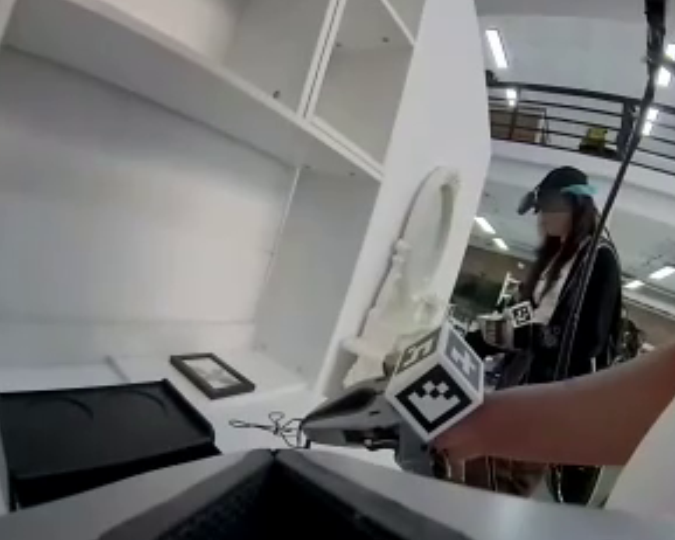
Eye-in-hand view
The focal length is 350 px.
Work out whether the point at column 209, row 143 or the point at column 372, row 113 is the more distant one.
The point at column 372, row 113
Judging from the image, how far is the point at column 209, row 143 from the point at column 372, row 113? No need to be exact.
0.4 meters
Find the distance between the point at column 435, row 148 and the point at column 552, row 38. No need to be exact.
4.2 meters
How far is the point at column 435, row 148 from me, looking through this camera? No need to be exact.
1.6 meters
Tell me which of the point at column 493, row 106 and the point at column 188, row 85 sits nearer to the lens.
The point at column 188, row 85
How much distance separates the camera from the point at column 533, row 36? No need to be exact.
4.1 meters
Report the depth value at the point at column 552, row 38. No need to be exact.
4.0 meters
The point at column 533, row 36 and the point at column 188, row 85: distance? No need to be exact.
5.5 meters
